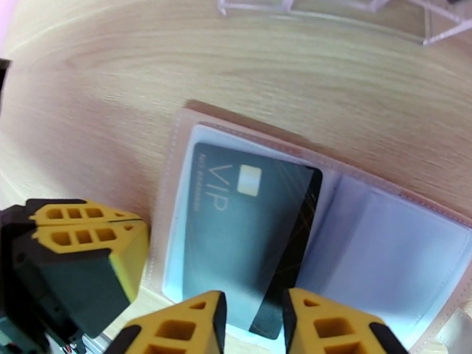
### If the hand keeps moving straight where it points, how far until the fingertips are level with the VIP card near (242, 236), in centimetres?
Approximately 2.5 centimetres.

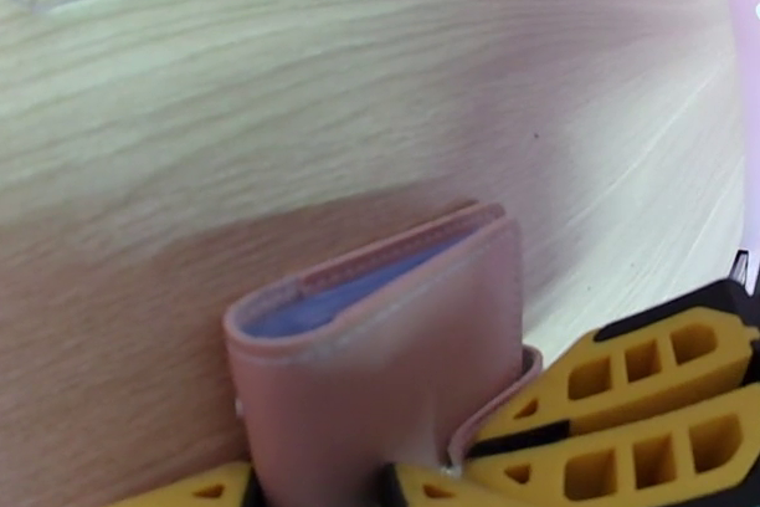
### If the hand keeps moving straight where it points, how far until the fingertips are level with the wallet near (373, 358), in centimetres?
Approximately 0.6 centimetres.

